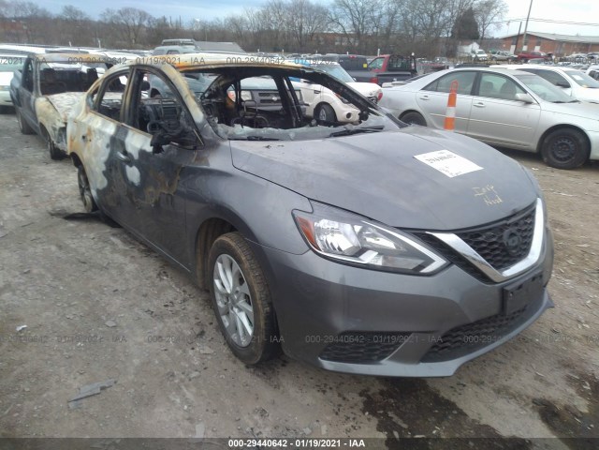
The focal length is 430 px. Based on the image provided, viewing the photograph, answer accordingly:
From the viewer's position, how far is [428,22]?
57.3 metres

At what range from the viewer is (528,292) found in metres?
2.14

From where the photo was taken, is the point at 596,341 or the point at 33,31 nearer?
the point at 596,341

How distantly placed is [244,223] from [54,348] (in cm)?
152

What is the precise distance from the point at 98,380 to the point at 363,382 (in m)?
1.48

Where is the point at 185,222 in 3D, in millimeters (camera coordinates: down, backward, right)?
(-15, -2713, -711)

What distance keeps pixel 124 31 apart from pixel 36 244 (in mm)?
54799

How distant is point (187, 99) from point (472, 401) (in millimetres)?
2420

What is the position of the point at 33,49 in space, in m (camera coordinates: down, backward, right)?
(-5.60, -13.85, -8.50)

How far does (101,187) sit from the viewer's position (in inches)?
156

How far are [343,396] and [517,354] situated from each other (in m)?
1.15

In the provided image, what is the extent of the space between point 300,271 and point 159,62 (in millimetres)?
2096

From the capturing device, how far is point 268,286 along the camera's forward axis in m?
2.16

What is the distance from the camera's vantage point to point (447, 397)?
235 centimetres

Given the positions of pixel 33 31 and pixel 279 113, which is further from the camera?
pixel 33 31

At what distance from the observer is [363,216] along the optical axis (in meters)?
1.96

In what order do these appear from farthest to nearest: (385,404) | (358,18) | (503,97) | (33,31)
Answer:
(358,18) → (33,31) → (503,97) → (385,404)

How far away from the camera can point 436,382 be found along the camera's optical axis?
2463mm

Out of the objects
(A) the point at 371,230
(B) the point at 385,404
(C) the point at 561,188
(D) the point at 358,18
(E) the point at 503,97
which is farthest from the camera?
(D) the point at 358,18

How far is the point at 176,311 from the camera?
3.05 m

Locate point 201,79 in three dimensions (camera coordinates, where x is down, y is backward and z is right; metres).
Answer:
(-1.10, -3.28, -0.74)

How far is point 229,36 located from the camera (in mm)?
56281

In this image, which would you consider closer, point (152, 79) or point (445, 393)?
point (445, 393)
